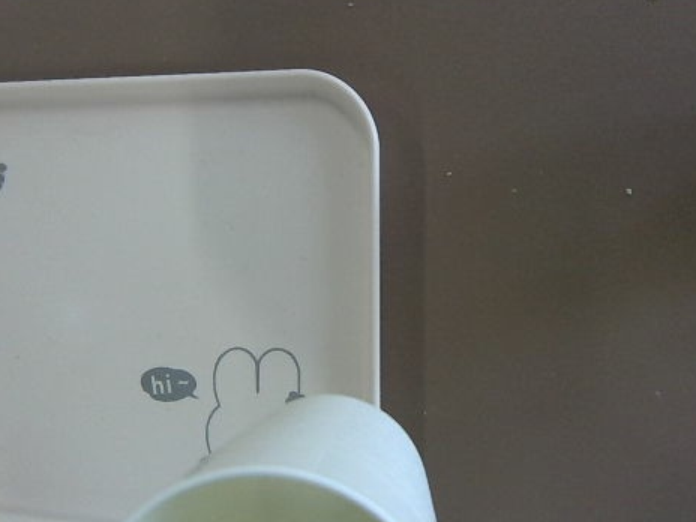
Seen from the camera, the spot at (608, 45) lies at a depth of 268 millimeters.
distance from the spot at (140, 69) to the spot at (266, 350) is roughly 143 millimeters
Measured from the camera, the spot at (540, 426) is 288 millimeters away.
The spot at (254, 290) appears at a camera distance of 316 millimeters.
Looking through the camera, the spot at (266, 350) is about 317 millimeters away.
